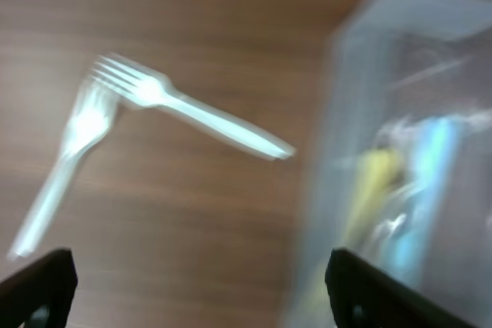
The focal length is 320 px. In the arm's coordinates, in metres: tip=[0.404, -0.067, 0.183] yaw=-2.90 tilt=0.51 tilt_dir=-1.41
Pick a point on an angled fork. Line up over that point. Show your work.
Angled fork: pixel (195, 114)
Going straight down, the gripper lands at: (193, 198)
Gap right in the image ≈ 0.001 m
Gap up in the image ≈ 0.075 m
Image right, in the arm's axes = (cos(yaw), sin(yaw)) = (cos(-2.90), sin(-2.90)) = (-0.971, -0.239)
Image up, in the arm's axes = (-sin(yaw), cos(yaw)) = (0.239, -0.971)
Move = gap right × image right + gap up × image up = 0.001 × (-0.971, -0.239) + 0.075 × (0.239, -0.971) = (0.017, -0.073) m
Target = tip + move = (0.404, -0.067) + (0.017, -0.073) = (0.421, -0.140) m
Length of the move = √(0.017² + (-0.073)²) = 0.075 m
Lined up already (within 0.02 m)? 0.075 ≥ 0.02, so no
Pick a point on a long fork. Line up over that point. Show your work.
Long fork: pixel (65, 173)
Going straight down, the gripper lands at: (193, 198)
Gap right in the image ≈ -0.115 m
Gap up in the image ≈ 0.022 m
Image right, in the arm's axes = (cos(yaw), sin(yaw)) = (cos(-2.90), sin(-2.90)) = (-0.971, -0.239)
Image up, in the arm's axes = (-sin(yaw), cos(yaw)) = (0.239, -0.971)
Move = gap right × image right + gap up × image up = -0.115 × (-0.971, -0.239) + 0.022 × (0.239, -0.971) = (0.117, 0.006) m
Target = tip + move = (0.404, -0.067) + (0.117, 0.006) = (0.521, -0.061) m
Length of the move = √(0.117² + 0.006²) = 0.117 m
Lined up already (within 0.02 m)? 0.117 ≥ 0.02, so no
